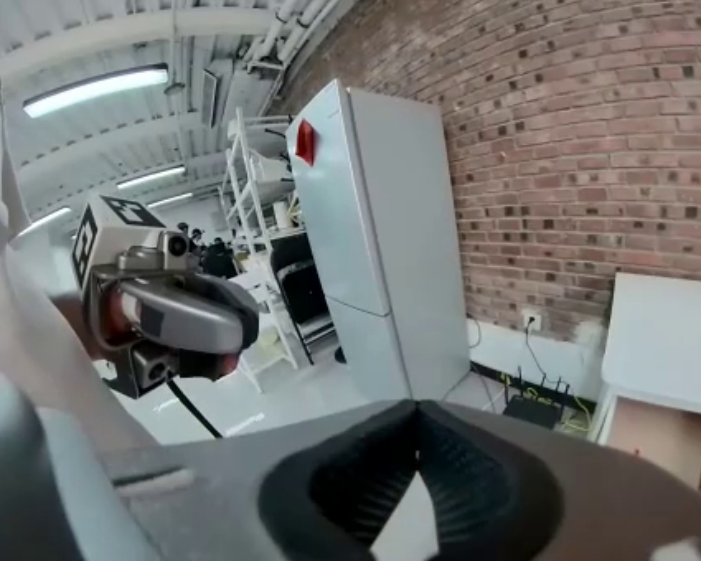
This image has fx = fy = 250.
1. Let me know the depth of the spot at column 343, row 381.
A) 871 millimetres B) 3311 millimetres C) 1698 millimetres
C
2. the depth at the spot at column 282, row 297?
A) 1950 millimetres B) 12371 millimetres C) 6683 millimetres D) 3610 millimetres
A
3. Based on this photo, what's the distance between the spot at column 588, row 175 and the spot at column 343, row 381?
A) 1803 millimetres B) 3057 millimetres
A
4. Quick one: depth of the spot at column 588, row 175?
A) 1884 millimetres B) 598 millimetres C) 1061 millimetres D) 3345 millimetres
B
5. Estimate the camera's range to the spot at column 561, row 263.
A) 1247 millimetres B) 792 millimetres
B
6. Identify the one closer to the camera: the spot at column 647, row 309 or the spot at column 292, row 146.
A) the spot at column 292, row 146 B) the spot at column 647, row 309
B
